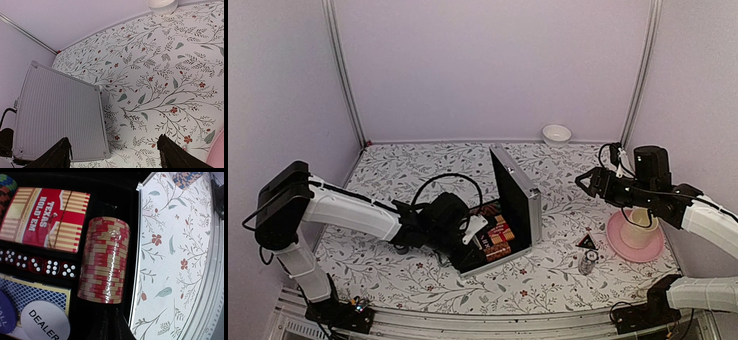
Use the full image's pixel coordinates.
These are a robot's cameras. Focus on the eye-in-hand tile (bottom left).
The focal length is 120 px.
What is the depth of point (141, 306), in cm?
13.4
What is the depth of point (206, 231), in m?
0.196
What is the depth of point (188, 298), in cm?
15.5
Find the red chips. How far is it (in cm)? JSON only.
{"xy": [105, 259], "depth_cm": 8.8}
